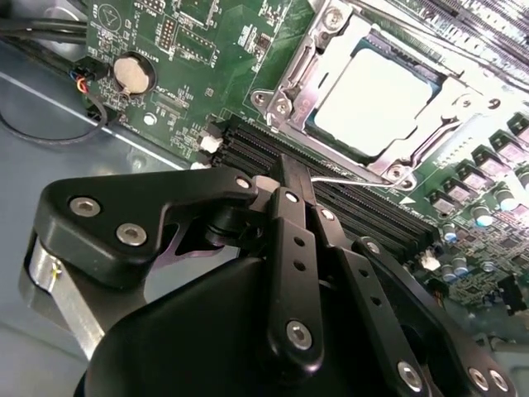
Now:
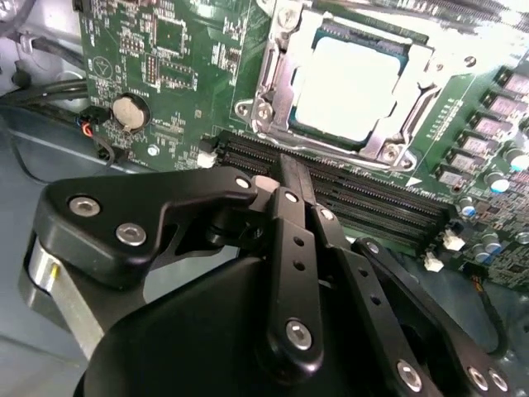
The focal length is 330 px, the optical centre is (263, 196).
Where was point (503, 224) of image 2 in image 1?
[474, 252]
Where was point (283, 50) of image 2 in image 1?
[320, 50]
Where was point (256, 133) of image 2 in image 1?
[269, 126]
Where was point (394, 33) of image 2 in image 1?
[433, 60]
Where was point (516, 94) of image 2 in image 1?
[524, 143]
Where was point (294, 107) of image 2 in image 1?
[315, 109]
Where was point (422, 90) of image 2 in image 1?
[444, 121]
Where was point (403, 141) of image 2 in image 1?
[411, 164]
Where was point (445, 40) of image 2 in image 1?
[479, 78]
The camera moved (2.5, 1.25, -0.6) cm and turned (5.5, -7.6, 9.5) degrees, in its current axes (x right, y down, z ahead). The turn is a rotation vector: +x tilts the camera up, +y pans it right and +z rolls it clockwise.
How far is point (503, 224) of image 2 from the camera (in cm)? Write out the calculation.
In image 1: (474, 252)
Lens distortion: small
With the camera's turn undone = (474, 252) rotated by (-5.5, 7.6, -9.5) degrees = (556, 249)
Disparity in x = 556 − 503 = 53 px
Pixels from centre = 556 − 263 = 293 px
Depth = (focal length × move right − pixels from centre × move ahead) / disparity = (330 × 2.5 − 293 × (-0.6)) / 53 = (825 − (-175.8)) / 53 = 1000.8 / 53 = 18.9 cm
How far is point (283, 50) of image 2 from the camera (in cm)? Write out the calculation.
In image 1: (320, 50)
Lens distortion: small
With the camera's turn undone = (320, 50) rotated by (-5.5, 7.6, -9.5) degrees = (341, 72)
Disparity in x = 341 − 283 = 58 px
Pixels from centre = 341 − 263 = 78 px
Depth = (focal length × move right − pixels from centre × move ahead) / disparity = (330 × 2.5 − 78 × (-0.6)) / 58 = (825 − (-46.8)) / 58 = 871.8 / 58 = 15.0 cm
